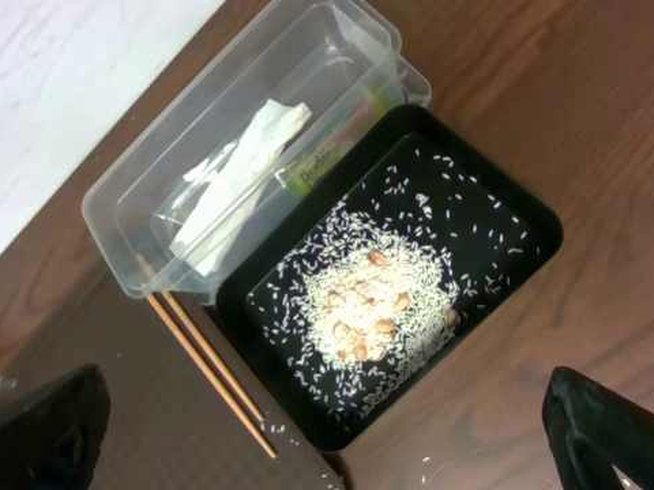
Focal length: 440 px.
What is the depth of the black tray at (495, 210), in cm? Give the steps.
Real size ≈ 28.6 cm
Edges: (267, 386), (490, 164)
Apparent size = √((490 − 267)² + (386 − 164)²) = 315 px
Distance from the camera = focal length × real size / apparent size = 440 × 28.6 / 315 = 39.9 cm
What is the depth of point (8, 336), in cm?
57.2
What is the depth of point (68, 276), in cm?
55.3
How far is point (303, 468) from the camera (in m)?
0.401
